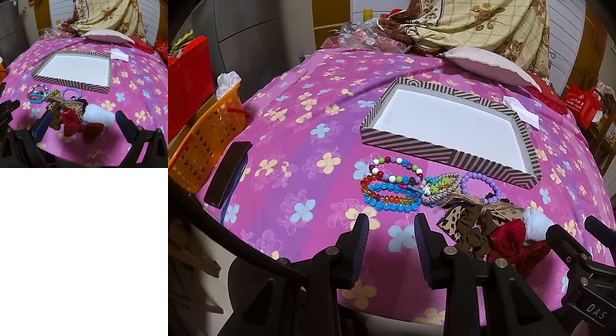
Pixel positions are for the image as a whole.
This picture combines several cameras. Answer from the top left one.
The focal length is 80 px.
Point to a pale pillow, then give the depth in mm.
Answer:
(107,35), 496 mm

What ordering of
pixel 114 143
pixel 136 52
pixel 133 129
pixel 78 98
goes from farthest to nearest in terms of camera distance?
1. pixel 136 52
2. pixel 78 98
3. pixel 114 143
4. pixel 133 129

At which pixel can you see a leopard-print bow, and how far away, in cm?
(66,104), 20.4 cm

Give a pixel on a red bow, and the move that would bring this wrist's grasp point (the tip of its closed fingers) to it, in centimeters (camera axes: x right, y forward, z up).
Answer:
(79, 126), offset (-1.1, 4.2, -5.8)

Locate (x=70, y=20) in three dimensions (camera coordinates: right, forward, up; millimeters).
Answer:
(-187, 823, 876)

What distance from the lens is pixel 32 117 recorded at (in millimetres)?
204

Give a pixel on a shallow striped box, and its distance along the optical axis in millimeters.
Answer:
(74, 84), 264 millimeters

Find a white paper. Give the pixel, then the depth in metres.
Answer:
(119,55), 0.417 metres

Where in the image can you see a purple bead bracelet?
[71, 93]

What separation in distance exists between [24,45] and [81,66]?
1.470m

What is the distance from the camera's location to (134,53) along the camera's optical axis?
481mm

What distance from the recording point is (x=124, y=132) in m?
0.073

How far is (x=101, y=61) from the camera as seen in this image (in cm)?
39.6

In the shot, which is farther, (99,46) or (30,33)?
(30,33)

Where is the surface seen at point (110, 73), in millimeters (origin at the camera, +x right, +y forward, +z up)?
(99, 278, 38)

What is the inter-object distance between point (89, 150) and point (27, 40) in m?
2.036

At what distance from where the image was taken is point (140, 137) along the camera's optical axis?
4.6cm

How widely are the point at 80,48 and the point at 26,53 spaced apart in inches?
21.11

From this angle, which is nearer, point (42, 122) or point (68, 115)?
point (42, 122)

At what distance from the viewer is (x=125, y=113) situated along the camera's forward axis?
0.211 meters

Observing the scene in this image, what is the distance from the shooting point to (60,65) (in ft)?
1.255

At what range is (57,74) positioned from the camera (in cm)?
33.4

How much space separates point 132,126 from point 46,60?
0.446 m
